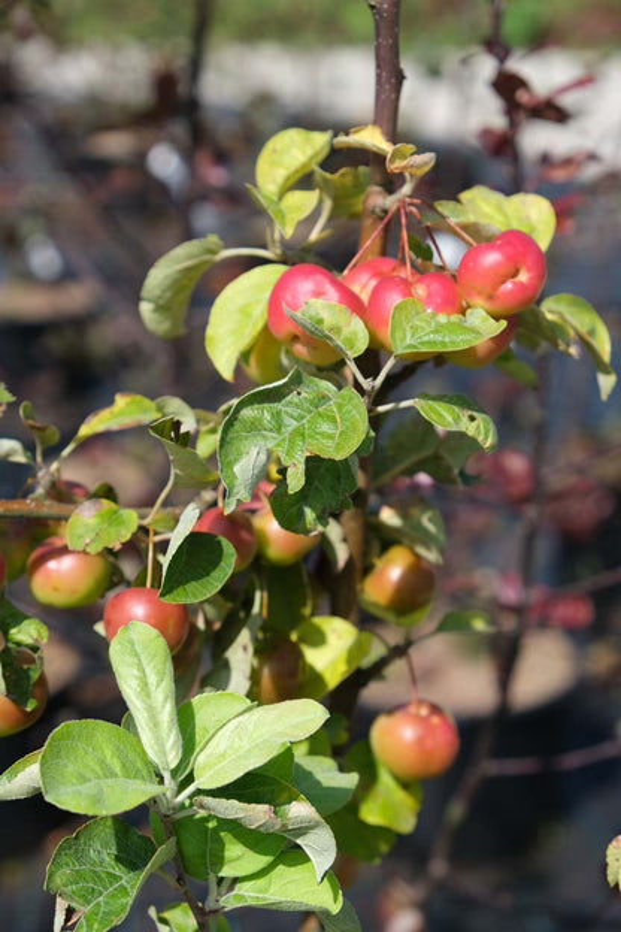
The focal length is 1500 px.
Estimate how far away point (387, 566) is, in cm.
58.1
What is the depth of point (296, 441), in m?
0.474
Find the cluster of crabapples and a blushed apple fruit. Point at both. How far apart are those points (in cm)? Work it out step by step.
Cluster of crabapples: pixel (438, 293), depth ≈ 51.2 cm
Blushed apple fruit: pixel (296, 299), depth ≈ 51.1 cm
Offset in the image plane ≈ 4.9 cm
Depth offset = 51.2 − 51.1 = 0.1 cm
Straight-line distance = √(offset in the image plane² + depth offset²) = √(4.9² + 0.1²) = 4.9 cm
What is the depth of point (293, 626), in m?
0.564
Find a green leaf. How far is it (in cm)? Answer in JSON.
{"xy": [288, 430], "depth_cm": 47.7}
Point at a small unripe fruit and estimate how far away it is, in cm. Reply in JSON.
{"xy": [415, 741], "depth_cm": 60.2}
